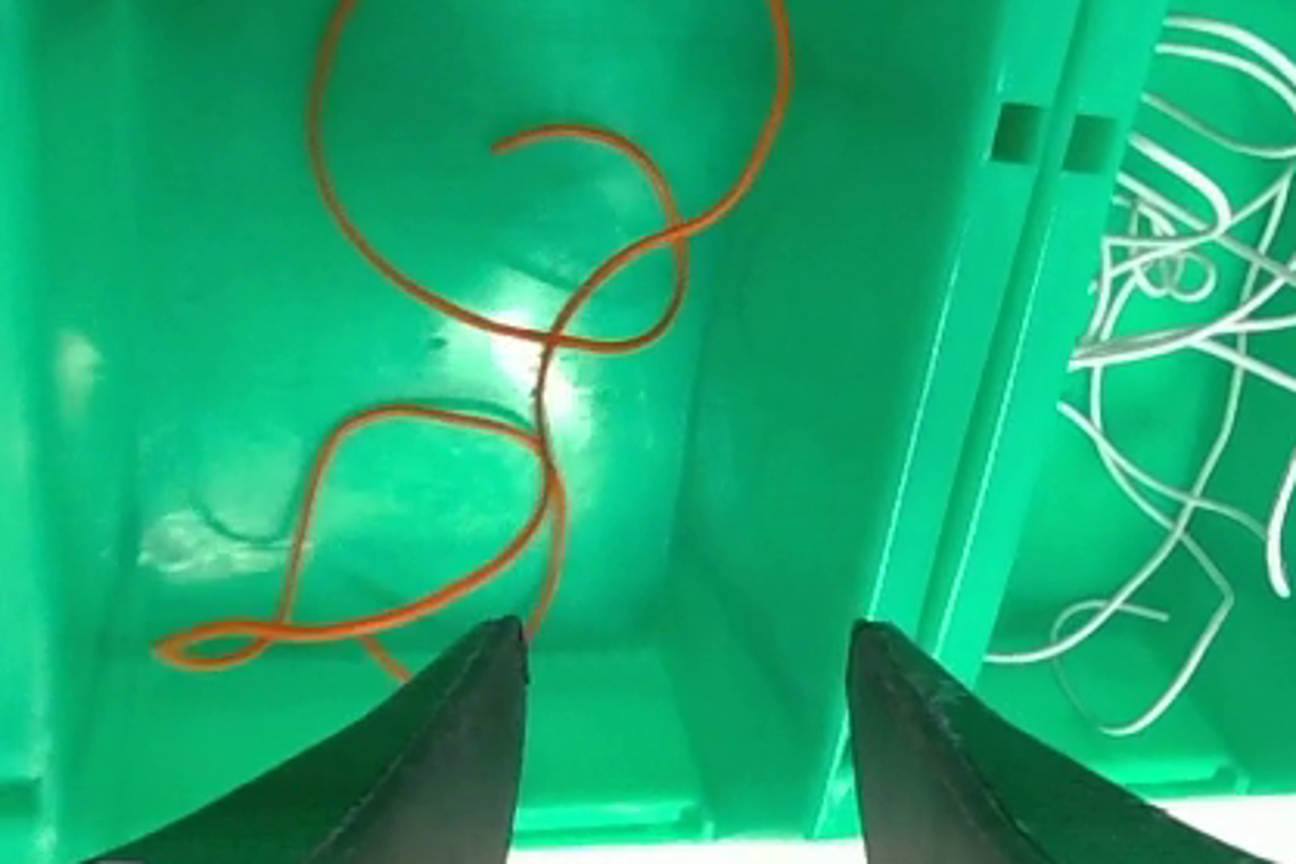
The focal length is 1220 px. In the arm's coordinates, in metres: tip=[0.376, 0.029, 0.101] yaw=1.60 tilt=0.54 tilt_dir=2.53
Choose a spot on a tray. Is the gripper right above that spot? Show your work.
Tray: pixel (927, 514)
Going straight down, the gripper lands at: (533, 401)
Offset right in the picture ≈ 0.038 m
Offset up in the picture ≈ 0.007 m, after correcting for the viewing angle (in raw pixels, the point is below the landing spot)
Picture right, in the arm's axes = (cos(yaw), sin(yaw)) = (cos(1.60), sin(1.60)) = (-0.029, 1.000)
Picture up, in the arm's axes = (-sin(yaw), cos(yaw)) = (-1.000, -0.029)
Move = offset right × picture right + offset up × picture up = 0.038 × (-0.029, 1.000) + 0.007 × (-1.000, -0.029) = (-0.008, 0.038) m
Target = tip + move = (0.376, 0.029) + (-0.008, 0.038) = (0.368, 0.067) m
Distance to move = √((-0.008)² + 0.038²) = 0.039 m
Lined up (within 0.02 m)? 0.039 ≥ 0.02, so no
